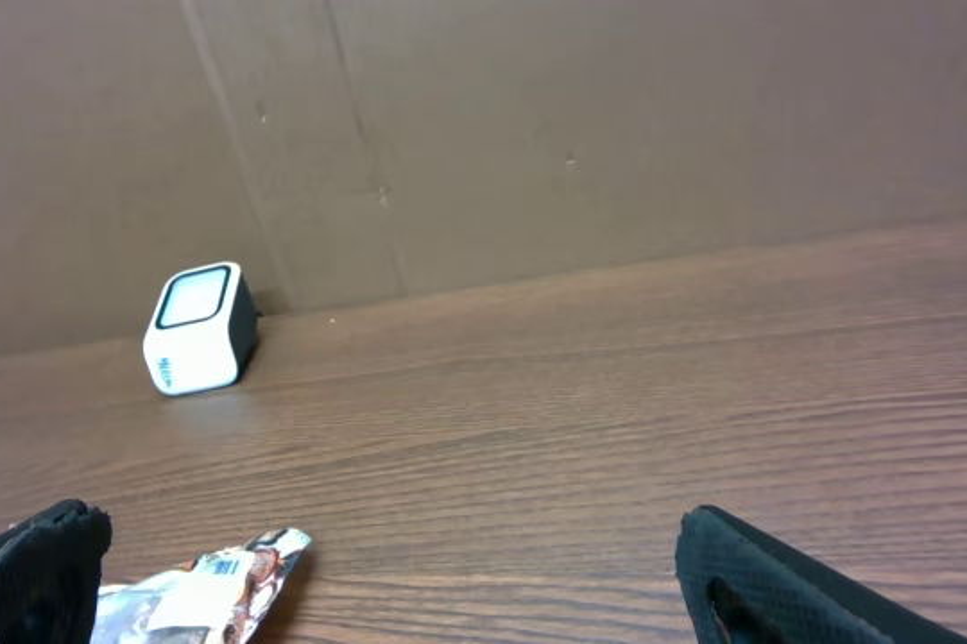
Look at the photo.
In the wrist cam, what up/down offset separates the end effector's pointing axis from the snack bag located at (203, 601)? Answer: 18 cm down relative to the gripper axis.
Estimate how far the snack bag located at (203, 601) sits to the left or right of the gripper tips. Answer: Close to 10 cm to the left.
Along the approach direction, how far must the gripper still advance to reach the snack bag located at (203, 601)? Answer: That'd be 13 cm.
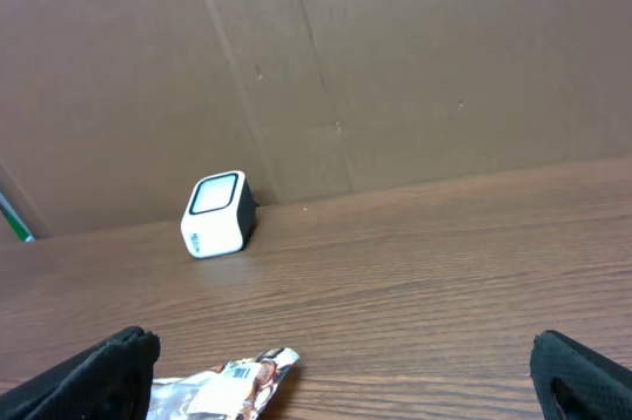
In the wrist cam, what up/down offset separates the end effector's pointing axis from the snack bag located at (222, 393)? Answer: 18 cm down relative to the gripper axis.
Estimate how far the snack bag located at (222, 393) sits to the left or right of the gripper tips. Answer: Close to 10 cm to the left.
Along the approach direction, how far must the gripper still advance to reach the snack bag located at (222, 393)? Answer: That'd be 13 cm.
